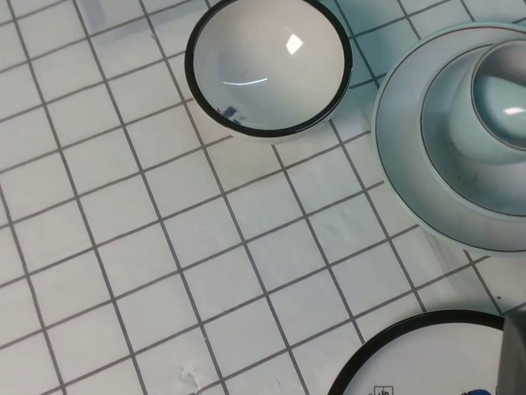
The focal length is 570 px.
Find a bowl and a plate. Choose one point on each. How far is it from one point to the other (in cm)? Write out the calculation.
Bowl: at (269, 52), depth ≈ 41.7 cm
Plate: at (496, 237), depth ≈ 39.5 cm
Offset across the image ≈ 20.8 cm
Depth offset = 41.7 - 39.5 = 2.2 cm
Straight-line distance = √(offset across the image² + depth offset²) = √(20.8² + 2.2²) = 20.9 cm
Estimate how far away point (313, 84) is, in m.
0.410
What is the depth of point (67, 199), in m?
0.409
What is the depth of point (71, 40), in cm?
44.5
